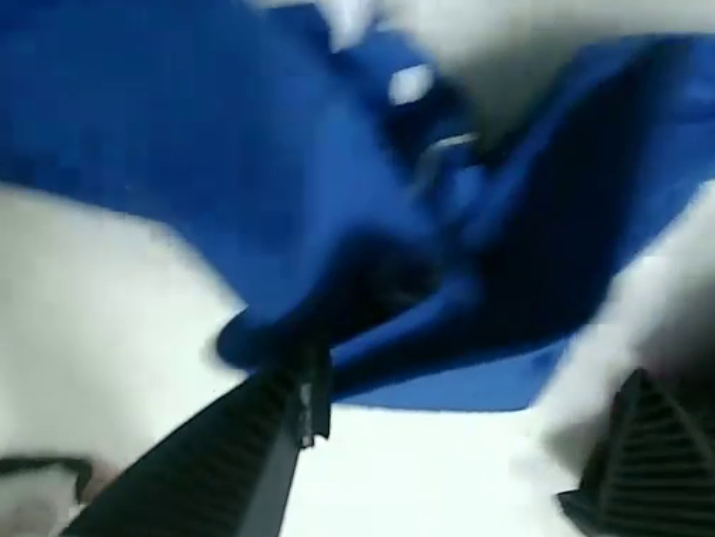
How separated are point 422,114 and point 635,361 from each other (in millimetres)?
116

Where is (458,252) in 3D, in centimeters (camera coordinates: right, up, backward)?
(3.0, 0.5, -18.8)

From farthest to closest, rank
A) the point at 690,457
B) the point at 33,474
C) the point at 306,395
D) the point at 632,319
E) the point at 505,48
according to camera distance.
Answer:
the point at 33,474
the point at 632,319
the point at 505,48
the point at 306,395
the point at 690,457

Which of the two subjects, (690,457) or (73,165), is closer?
(690,457)

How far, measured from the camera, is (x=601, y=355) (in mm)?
222

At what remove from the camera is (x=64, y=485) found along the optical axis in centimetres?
25.5

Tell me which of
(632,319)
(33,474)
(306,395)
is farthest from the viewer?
(33,474)

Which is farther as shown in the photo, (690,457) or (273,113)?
(273,113)

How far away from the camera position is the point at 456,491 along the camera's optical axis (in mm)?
252

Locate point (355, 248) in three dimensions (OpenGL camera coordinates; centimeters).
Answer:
(-0.1, 0.6, -19.2)

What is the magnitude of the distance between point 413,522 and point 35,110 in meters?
0.205

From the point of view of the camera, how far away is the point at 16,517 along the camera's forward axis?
0.251m

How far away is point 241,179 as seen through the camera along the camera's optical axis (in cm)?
19.5

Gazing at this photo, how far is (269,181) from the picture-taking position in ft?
0.633

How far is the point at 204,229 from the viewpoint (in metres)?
0.201

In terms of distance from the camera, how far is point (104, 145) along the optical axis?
198 mm

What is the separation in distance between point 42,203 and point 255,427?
0.140 m

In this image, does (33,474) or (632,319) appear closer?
(632,319)

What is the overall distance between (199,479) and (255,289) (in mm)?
111

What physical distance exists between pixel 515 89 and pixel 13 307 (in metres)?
0.185

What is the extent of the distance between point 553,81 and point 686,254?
0.237 feet

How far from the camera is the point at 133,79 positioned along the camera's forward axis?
0.623ft

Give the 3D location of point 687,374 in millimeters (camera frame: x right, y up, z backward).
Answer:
(116, -37, -223)
